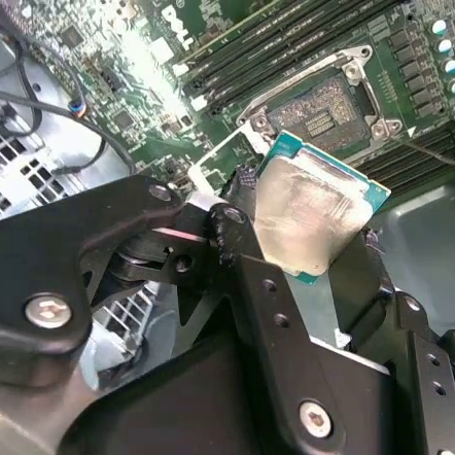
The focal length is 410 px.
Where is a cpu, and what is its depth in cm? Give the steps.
Location: (309, 212)
Edge pixels: (257, 183), (351, 238)
Size in the image = √((351 - 257)² + (238 - 183)²) = 109 px
Physical size ≈ 4.1 cm
Distance from the camera = focal length · physical size / size in the image = 410 · 4.1 / 109 = 15.4 cm
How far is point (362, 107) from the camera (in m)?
0.281
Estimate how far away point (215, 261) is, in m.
0.101
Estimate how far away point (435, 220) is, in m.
0.301
